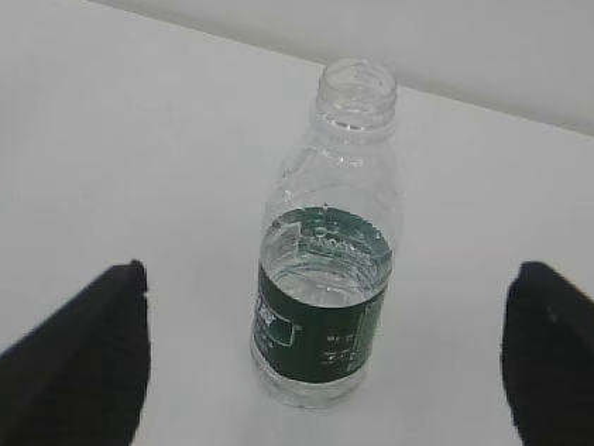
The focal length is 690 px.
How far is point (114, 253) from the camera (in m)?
0.395
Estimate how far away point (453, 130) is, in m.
0.534
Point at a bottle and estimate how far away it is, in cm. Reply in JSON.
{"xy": [332, 225], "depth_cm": 27.4}
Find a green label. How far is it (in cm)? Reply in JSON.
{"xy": [309, 343], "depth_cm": 29.9}
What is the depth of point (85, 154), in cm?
45.7
